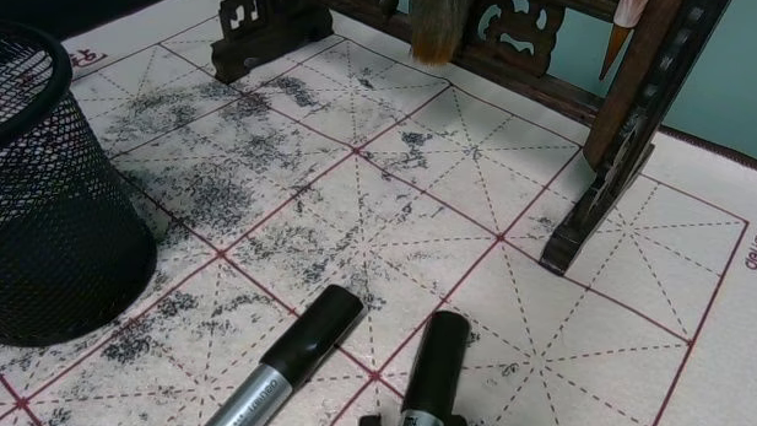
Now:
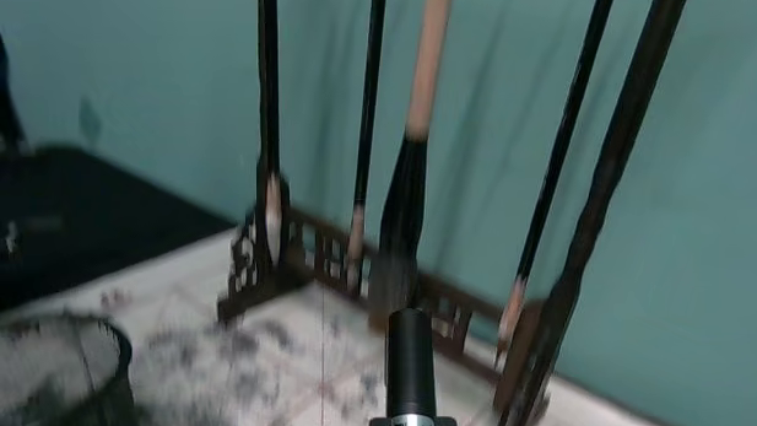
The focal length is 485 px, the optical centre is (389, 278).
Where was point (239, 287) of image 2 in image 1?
[236, 23]
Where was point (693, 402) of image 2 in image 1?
out of view
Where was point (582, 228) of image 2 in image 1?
out of view
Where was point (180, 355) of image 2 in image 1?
[175, 118]
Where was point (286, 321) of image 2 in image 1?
[303, 77]
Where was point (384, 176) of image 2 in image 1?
out of view
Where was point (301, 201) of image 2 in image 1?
out of view
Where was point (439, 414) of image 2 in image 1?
[506, 173]
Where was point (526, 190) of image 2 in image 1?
out of view
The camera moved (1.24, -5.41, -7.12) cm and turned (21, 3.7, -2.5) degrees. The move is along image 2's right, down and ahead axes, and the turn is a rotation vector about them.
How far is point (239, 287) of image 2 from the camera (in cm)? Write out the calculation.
In image 1: (236, 23)
Lens distortion: small
Corrected for the turn = (236, 23) rotated by (-21, -3.7, 2.5) degrees = (227, 212)
Shift in y = 212 - 287 = -75 px
Pixels from centre = 212 - 278 = -66 px
Depth = (focal length * move down - pixels from centre * move ahead) / shift = (485 * (-5.41) - (-66) * (-7.12)) / (-75) = (-2623.85 - 469.92) / (-75) = -3093.77 / (-75) = 41.3 cm
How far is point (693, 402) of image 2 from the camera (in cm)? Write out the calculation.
In image 1: out of view, so can't triangulate
Depth ≈ 35.9 cm
